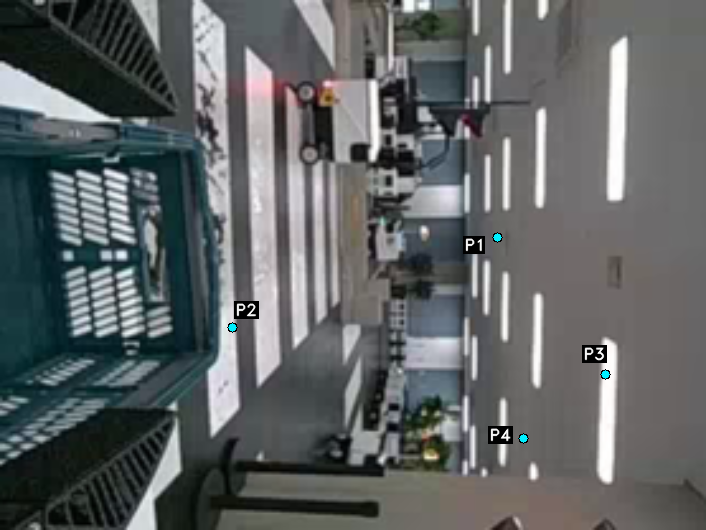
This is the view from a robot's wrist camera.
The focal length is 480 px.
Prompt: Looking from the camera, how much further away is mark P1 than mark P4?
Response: 7.9 feet

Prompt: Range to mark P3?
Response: 13.2 feet

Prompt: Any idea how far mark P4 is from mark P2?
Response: 18.7 feet

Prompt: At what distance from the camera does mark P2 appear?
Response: 9.3 feet

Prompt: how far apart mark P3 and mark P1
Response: 18.4 feet

